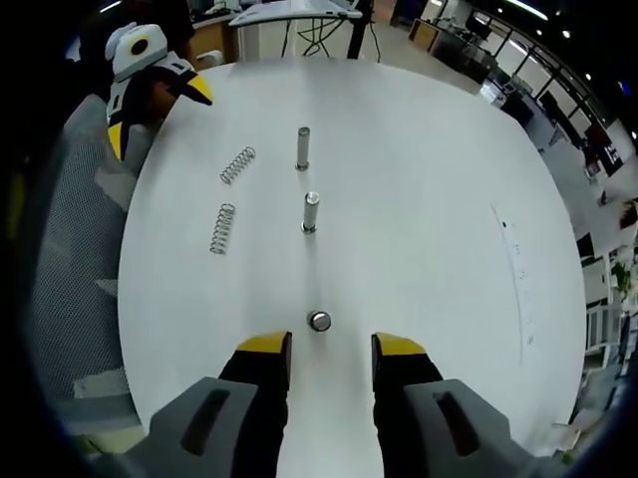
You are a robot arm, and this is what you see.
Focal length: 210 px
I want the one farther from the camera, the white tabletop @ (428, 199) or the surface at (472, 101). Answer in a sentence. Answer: Between the white tabletop @ (428, 199) and the surface at (472, 101), the one lying at greater depth is the surface at (472, 101).
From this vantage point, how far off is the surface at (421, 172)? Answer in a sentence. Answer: As far as I can tell, the surface at (421, 172) is 269 mm from the camera.
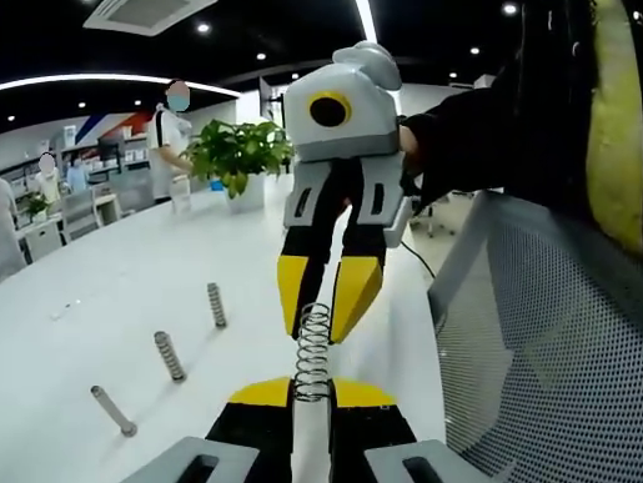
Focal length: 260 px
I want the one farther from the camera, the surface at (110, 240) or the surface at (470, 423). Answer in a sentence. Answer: Between the surface at (110, 240) and the surface at (470, 423), the one lying at greater depth is the surface at (110, 240).
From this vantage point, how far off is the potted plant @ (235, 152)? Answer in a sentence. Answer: As far as I can tell, the potted plant @ (235, 152) is 765 mm from the camera.
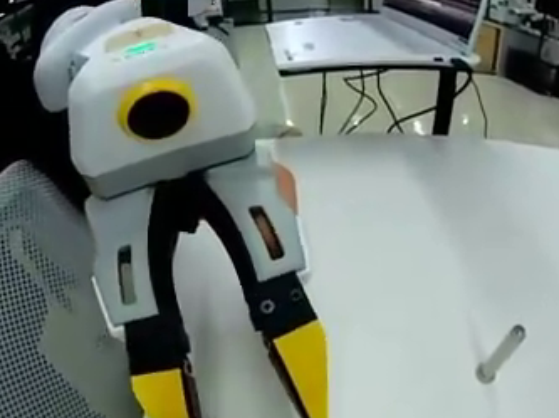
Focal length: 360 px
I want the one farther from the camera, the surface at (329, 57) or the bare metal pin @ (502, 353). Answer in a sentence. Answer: Between the surface at (329, 57) and the bare metal pin @ (502, 353), the one lying at greater depth is the surface at (329, 57).
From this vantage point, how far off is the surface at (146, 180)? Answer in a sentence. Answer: As far as I can tell, the surface at (146, 180) is 148 mm from the camera.
